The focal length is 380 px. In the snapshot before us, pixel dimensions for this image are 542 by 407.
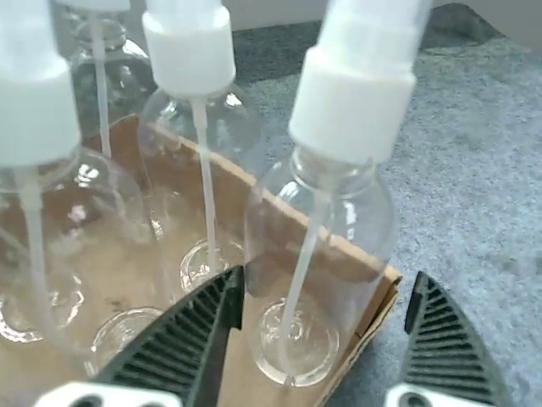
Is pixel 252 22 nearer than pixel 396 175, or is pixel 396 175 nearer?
pixel 396 175

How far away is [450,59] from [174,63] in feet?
1.066

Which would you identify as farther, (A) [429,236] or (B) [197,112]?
(A) [429,236]

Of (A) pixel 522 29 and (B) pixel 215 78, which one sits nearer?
(B) pixel 215 78

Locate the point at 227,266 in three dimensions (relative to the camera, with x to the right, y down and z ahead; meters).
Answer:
(-0.026, 0.030, 0.183)

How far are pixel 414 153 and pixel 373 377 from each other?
15.4 cm

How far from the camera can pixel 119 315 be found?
6.54 inches

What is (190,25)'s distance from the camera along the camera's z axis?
0.092 meters

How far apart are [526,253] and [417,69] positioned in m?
0.194

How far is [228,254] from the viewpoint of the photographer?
0.187m

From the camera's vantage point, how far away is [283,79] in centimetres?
31.4

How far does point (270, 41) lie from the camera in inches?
14.06

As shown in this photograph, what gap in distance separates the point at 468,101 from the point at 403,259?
6.90 inches

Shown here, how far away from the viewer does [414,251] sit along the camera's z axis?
7.90 inches

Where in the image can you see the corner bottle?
[339, 212]

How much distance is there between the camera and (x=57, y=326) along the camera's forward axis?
0.529ft

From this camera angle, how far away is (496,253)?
20.2 cm

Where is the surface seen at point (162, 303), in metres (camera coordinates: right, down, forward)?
(-0.053, 0.044, 0.170)
